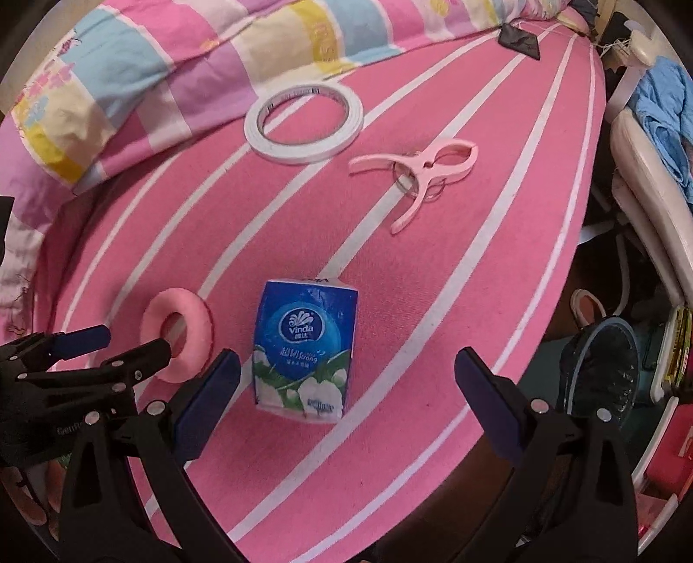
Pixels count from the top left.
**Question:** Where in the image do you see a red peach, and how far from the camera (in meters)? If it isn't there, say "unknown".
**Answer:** unknown

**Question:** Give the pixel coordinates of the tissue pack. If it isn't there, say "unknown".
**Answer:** x=305, y=346

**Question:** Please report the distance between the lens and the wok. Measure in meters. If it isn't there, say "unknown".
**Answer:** unknown

